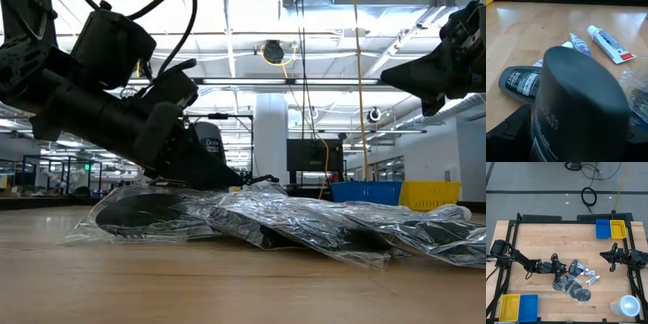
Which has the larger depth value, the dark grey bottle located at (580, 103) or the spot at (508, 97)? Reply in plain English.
For the dark grey bottle located at (580, 103) versus the spot at (508, 97), the deeper object is the spot at (508, 97).
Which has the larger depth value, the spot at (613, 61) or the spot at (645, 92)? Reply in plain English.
For the spot at (613, 61) versus the spot at (645, 92), the deeper object is the spot at (613, 61).
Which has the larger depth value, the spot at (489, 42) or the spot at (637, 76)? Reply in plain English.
For the spot at (489, 42) versus the spot at (637, 76), the deeper object is the spot at (489, 42).
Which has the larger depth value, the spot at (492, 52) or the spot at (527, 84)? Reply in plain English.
For the spot at (492, 52) versus the spot at (527, 84), the deeper object is the spot at (492, 52).
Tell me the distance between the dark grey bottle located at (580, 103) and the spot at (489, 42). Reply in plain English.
Straight-line distance, the dark grey bottle located at (580, 103) to the spot at (489, 42): 26.2 cm.
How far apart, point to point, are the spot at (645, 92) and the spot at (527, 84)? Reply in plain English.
As the crow flies, the spot at (645, 92) to the spot at (527, 84) is 12.8 cm.
